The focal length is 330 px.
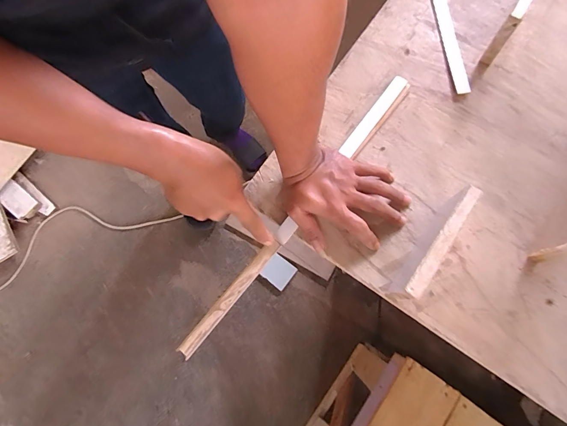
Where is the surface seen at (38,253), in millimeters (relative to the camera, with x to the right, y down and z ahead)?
(-876, 143, 1199)

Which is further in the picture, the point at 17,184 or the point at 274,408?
the point at 17,184

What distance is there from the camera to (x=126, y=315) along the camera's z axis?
1153mm

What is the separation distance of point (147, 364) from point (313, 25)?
1.170 metres

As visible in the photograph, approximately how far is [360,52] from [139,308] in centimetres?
105.7

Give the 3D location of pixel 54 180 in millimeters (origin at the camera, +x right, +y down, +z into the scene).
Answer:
(-871, -123, 1277)

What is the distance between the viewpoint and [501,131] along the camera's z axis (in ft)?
1.575

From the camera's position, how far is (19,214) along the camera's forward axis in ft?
4.006

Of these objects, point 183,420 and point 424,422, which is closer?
point 424,422

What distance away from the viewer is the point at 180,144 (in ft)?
1.186

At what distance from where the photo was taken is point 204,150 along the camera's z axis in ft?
1.251

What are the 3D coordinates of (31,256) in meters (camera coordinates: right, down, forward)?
(-0.902, 0.157, 1.196)

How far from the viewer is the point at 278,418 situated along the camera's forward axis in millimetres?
1021

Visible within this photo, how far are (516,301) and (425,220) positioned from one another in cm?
14.6

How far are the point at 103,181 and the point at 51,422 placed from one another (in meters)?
0.829

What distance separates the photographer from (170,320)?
1.134 meters

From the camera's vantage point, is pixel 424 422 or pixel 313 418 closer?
pixel 424 422

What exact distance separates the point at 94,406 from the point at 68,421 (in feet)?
0.278

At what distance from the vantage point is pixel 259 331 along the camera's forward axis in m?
1.115

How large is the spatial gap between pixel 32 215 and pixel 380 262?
1.306 meters

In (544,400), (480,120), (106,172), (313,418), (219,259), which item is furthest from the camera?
(106,172)

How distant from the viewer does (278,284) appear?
114.2 centimetres

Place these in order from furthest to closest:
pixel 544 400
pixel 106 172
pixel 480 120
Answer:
pixel 106 172, pixel 480 120, pixel 544 400
